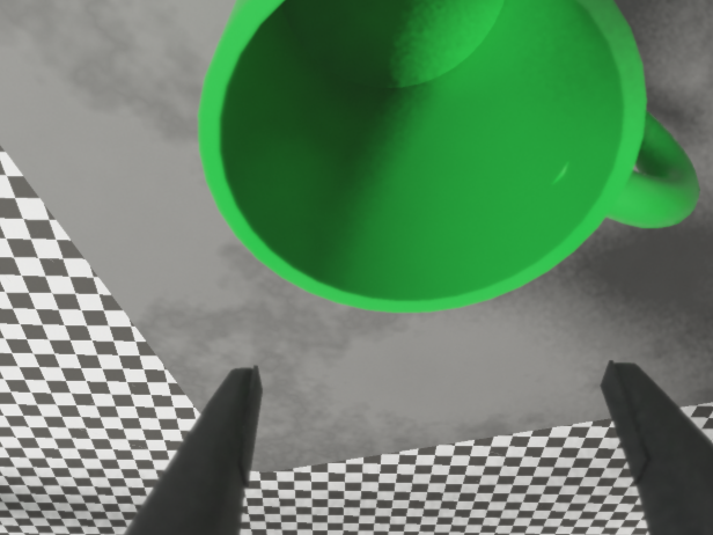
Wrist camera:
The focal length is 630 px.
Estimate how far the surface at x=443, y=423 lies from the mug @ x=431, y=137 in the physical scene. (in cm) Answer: 17.5
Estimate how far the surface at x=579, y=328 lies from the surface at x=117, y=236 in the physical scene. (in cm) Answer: 17.9
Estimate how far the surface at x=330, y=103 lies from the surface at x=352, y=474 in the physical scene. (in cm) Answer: 21.9
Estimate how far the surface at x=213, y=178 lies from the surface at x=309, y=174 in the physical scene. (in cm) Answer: 3.9
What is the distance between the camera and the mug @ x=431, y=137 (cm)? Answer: 15.6
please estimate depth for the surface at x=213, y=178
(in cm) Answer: 9.7
